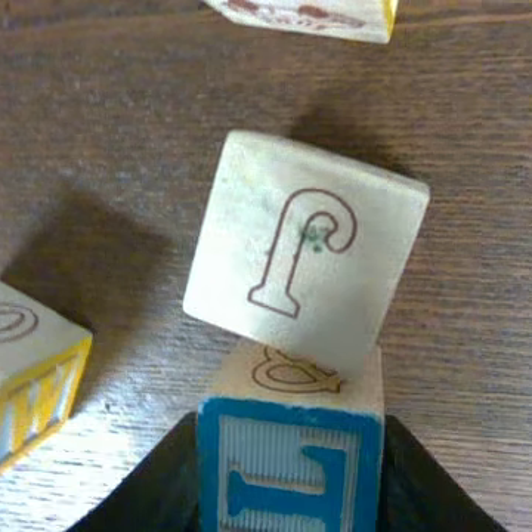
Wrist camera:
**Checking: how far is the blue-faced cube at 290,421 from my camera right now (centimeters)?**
Approximately 7.0 cm.

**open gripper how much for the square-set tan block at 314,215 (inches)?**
1.2 in

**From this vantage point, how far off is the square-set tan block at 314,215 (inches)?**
2.7 in from the camera.

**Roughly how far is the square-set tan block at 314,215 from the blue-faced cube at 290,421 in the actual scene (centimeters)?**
I get 3.0 cm.

